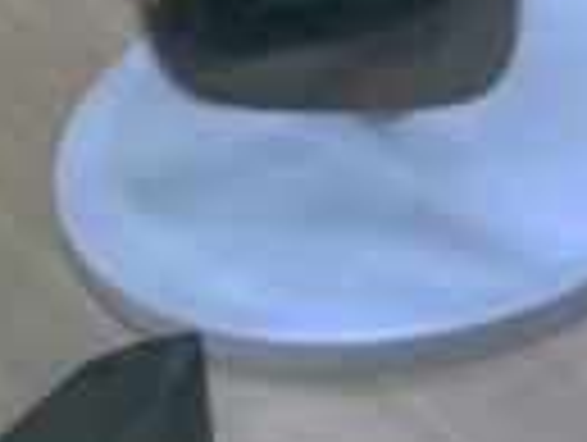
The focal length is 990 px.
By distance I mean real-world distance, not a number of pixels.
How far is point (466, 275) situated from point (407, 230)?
0.085 feet

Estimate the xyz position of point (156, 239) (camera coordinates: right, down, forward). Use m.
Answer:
(-0.036, 0.006, 0.291)

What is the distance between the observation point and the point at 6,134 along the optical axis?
0.37 metres

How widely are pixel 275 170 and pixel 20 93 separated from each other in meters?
0.13

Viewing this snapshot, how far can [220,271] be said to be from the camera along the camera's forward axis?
274 millimetres

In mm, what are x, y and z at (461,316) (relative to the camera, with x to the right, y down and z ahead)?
(41, 23, 240)

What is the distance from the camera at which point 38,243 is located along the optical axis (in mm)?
319

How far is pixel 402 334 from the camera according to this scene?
0.789ft

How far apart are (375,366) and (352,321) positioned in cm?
1.3

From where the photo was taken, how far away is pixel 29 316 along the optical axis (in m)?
0.29

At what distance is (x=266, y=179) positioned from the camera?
0.30 m

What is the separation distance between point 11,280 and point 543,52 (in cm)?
17.9

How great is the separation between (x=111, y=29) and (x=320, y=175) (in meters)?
0.15

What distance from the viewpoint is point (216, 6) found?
0.697 feet

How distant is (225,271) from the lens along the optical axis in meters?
0.27

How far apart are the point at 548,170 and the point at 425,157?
0.123 feet

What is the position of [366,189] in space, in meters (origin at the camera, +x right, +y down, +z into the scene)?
(0.022, -0.009, 0.289)

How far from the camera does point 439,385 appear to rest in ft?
0.79
